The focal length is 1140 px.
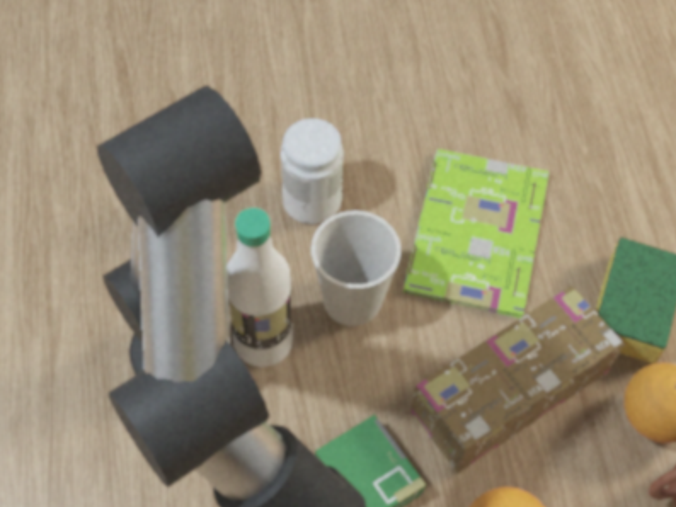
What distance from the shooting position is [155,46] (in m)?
1.358

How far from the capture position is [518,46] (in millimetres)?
1367

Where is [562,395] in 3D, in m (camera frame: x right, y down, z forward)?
(0.217, 0.138, 1.112)

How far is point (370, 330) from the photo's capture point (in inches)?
46.27

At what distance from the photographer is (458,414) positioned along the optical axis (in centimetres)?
105.8

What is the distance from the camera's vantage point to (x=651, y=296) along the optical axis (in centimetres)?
115.5

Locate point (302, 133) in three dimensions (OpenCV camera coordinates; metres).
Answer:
(-0.036, -0.122, 1.157)

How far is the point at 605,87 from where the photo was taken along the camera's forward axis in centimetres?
133.8

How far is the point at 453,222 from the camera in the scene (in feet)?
4.041

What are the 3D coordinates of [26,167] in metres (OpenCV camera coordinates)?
(-0.350, -0.097, 1.268)

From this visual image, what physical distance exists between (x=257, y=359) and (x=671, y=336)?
1.390ft

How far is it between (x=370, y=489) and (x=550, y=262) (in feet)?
1.074

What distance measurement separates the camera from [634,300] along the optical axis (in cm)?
115.3

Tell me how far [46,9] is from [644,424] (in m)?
0.848

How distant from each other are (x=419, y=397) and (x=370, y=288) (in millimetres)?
113

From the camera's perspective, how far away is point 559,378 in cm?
107.8
